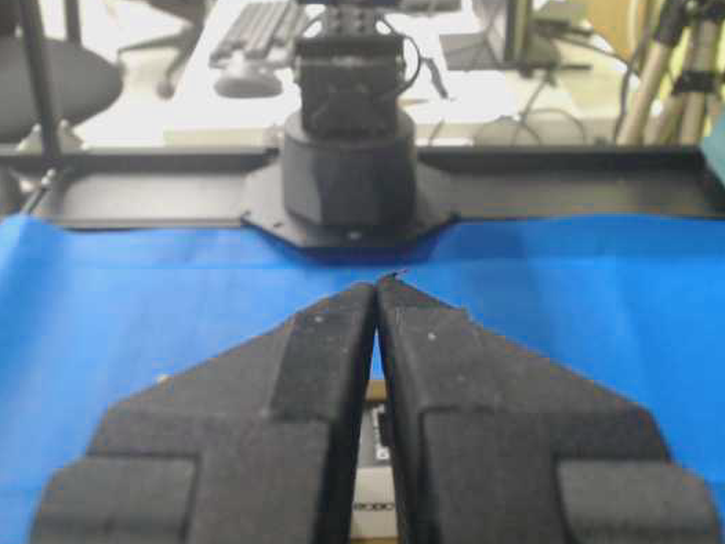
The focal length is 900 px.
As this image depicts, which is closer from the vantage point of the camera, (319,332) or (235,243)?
(319,332)

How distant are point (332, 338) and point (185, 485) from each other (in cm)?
4.6

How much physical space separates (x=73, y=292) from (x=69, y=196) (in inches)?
7.18

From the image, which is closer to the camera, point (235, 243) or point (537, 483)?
point (537, 483)

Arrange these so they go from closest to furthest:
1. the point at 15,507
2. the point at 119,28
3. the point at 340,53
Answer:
the point at 15,507, the point at 340,53, the point at 119,28

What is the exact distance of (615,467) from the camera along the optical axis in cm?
8.2

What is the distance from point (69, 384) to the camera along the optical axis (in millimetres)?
620

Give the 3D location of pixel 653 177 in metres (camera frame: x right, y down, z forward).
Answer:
(0.295, -0.096, 0.917)

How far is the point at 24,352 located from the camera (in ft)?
2.13

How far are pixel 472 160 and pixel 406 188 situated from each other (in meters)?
0.16

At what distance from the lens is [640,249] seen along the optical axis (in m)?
0.78

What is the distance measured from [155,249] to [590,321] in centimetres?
37.4

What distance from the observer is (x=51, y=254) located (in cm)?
77.3

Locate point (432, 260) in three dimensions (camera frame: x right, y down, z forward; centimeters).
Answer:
(5.9, -1.0, 76.0)

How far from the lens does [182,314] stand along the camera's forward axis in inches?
27.59

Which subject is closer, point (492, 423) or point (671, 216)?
point (492, 423)

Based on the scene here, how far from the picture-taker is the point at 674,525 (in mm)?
78

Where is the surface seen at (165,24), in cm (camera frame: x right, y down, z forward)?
(-74.1, -93.0, 336.4)

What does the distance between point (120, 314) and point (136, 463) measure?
0.64m

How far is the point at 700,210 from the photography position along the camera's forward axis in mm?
851

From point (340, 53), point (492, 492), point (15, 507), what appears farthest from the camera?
point (340, 53)

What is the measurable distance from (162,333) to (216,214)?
195 millimetres

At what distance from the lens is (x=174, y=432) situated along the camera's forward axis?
0.293 feet
